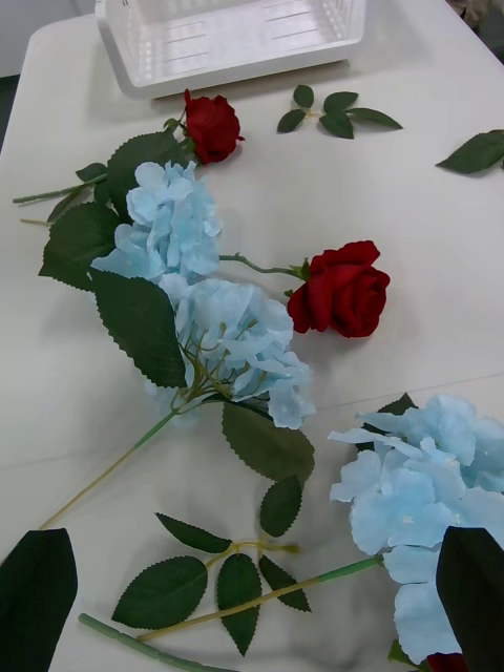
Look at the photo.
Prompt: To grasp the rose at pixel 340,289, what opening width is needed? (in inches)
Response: About 2.8 in

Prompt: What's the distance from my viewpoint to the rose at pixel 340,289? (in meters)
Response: About 0.332 m

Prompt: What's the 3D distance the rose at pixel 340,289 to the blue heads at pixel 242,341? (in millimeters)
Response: About 95 mm

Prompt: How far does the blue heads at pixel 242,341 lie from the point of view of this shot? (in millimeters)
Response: About 301 mm

